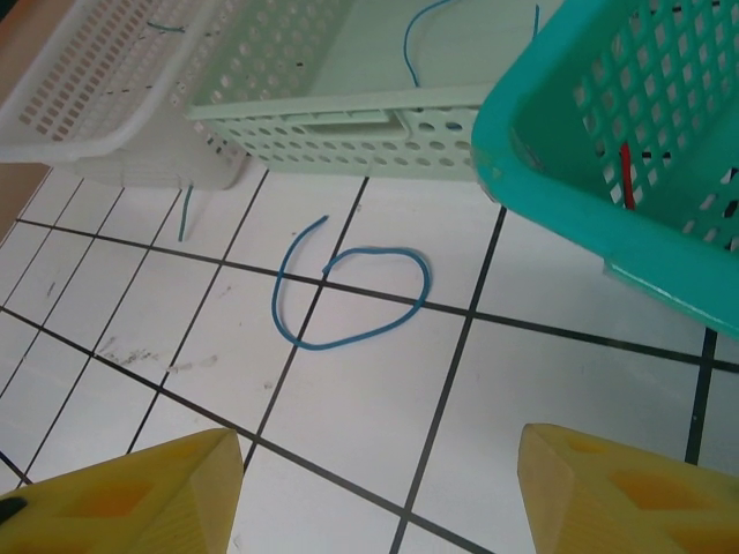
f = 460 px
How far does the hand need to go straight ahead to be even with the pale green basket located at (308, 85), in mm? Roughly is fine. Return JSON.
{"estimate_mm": 341}
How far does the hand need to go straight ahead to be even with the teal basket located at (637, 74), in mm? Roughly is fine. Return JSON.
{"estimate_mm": 114}
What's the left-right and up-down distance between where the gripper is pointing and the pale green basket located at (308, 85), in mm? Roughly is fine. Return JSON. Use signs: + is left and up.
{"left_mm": 53, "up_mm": 50}
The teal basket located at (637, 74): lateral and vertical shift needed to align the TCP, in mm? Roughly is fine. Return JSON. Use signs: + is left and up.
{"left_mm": -96, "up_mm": 67}
